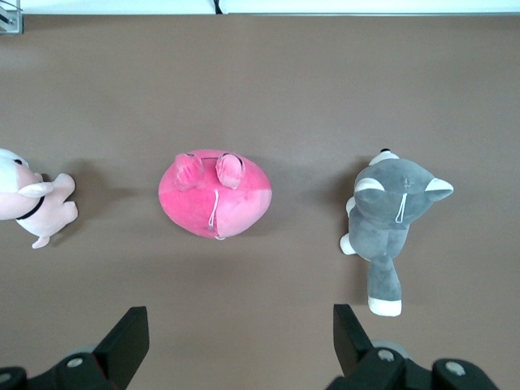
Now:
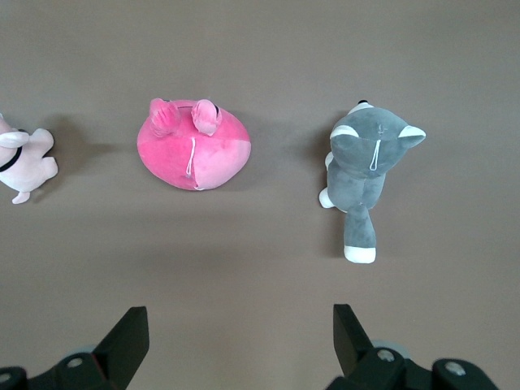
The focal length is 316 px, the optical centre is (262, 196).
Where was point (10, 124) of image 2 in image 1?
[33, 169]
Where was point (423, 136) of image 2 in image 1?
[451, 190]
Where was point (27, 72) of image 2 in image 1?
[52, 119]
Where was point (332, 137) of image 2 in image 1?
[357, 191]
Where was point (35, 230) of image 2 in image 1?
[52, 274]
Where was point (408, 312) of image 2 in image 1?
hidden
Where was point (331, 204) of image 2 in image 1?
[353, 251]
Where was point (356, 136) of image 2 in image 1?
[381, 189]
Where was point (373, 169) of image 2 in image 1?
[399, 221]
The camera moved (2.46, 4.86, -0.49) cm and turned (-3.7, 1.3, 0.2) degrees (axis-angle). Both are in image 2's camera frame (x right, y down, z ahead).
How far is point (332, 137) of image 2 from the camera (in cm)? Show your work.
Same point in image 1: (357, 191)
Lens distortion: small
With the camera's turn undone = (357, 191) rotated by (3.7, -1.3, -0.2) degrees = (349, 170)
Parallax in y = 170 - 137 = 33 px
Pixels from centre = 170 - 196 = -26 px
Depth = (focal length × move down - pixels from centre × move ahead) / parallax = (316 × 4.86 - (-26) × (-0.49)) / 33 = (1535.76 - 12.74) / 33 = 1523.02 / 33 = 46.2 cm
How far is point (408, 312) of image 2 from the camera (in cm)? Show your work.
Same point in image 1: hidden, so can't triangulate
Estimated depth ≈ 64.9 cm
